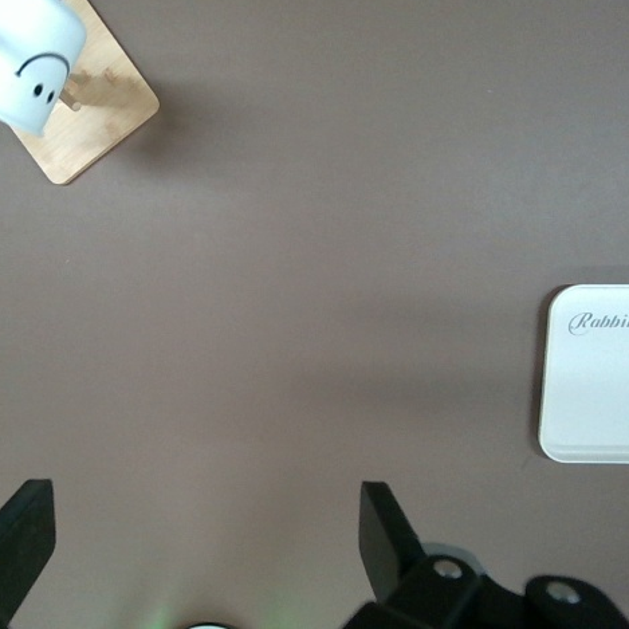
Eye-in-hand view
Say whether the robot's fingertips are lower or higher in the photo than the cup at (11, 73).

lower

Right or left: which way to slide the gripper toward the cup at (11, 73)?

left

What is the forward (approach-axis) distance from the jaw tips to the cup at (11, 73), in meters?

0.179 m

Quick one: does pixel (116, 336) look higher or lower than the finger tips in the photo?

higher

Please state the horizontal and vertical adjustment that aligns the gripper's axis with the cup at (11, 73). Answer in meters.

left: 0.134 m, then up: 0.198 m

